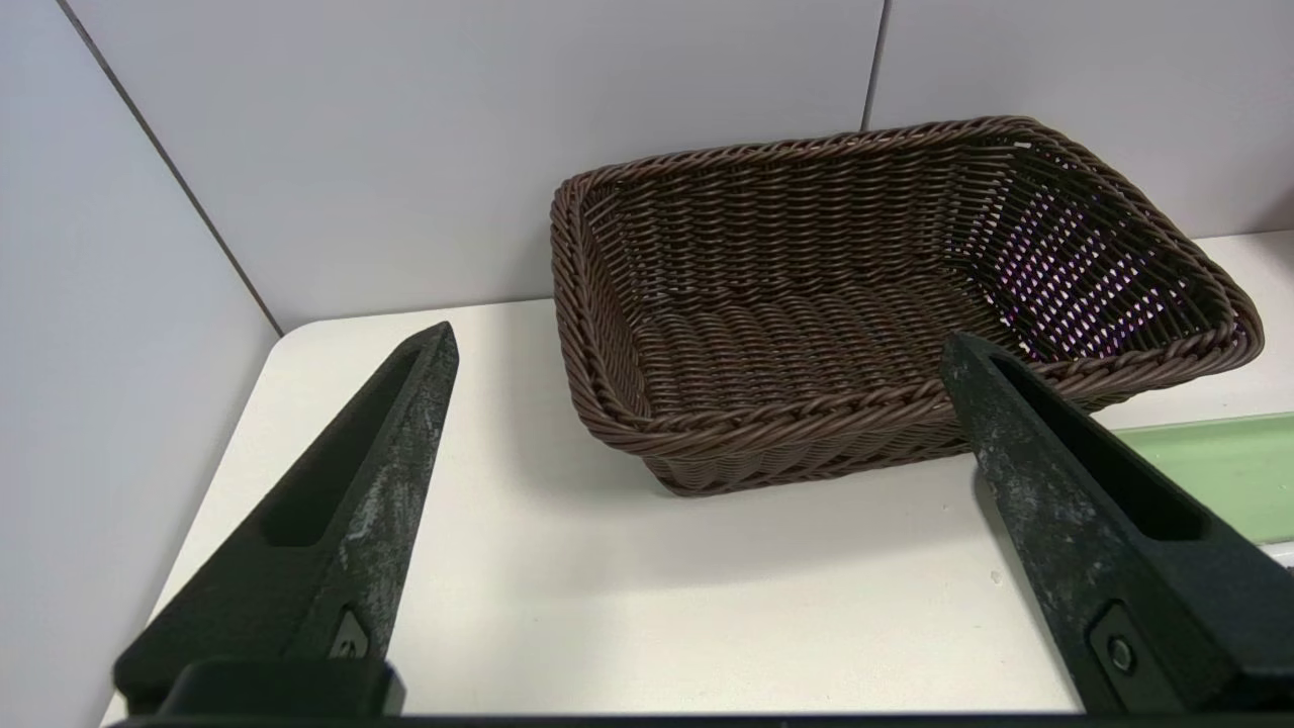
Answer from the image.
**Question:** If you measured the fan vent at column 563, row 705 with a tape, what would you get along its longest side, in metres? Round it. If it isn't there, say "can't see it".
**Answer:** can't see it

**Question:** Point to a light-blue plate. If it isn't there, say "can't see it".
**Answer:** can't see it

